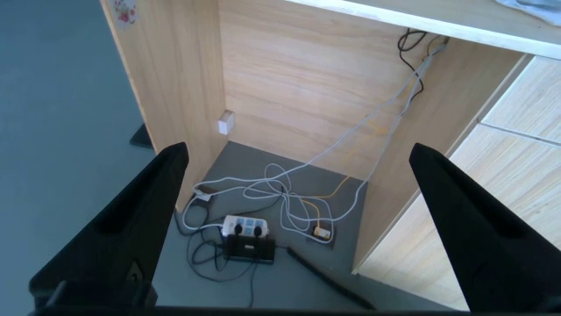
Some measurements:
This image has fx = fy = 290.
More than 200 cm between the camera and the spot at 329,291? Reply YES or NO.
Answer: NO
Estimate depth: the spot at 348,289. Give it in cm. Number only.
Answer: 111.0
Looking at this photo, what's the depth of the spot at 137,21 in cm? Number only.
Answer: 70.1
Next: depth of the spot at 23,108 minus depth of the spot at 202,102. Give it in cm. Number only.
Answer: 42.8
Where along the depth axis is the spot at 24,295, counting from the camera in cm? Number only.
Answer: 101.2
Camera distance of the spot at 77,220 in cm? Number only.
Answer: 119.2
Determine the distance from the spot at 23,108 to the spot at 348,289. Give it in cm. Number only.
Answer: 182.4
